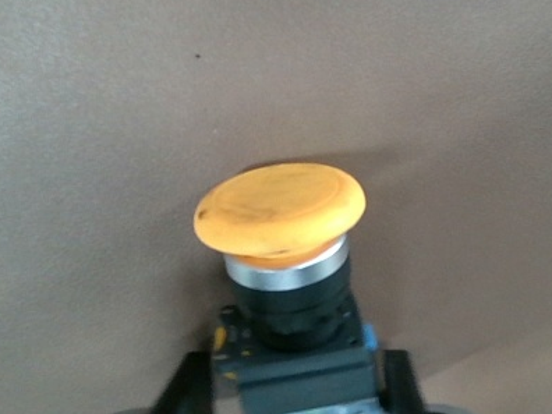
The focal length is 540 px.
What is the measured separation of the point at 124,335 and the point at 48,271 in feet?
0.09

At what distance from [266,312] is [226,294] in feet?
0.11

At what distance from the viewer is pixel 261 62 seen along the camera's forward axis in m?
0.13

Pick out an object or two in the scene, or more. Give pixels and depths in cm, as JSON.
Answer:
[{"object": "yellow-capped button", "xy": [280, 212], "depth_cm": 11.2}]

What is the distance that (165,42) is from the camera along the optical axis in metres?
0.13

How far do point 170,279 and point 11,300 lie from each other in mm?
41

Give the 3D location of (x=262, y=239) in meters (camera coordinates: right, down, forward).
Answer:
(-0.002, 0.006, 0.109)

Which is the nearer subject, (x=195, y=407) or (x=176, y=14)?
(x=176, y=14)

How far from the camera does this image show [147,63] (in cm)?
12.9

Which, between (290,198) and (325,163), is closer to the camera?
(290,198)

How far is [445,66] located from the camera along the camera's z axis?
13.0 cm

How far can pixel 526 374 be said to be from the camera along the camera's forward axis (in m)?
0.16

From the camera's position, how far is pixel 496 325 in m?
0.16

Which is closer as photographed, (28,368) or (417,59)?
(417,59)

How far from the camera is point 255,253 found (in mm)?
110

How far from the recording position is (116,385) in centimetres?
16.1

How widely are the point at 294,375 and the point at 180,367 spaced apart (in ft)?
0.13

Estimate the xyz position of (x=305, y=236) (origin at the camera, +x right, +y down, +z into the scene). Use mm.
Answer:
(6, 6, 109)
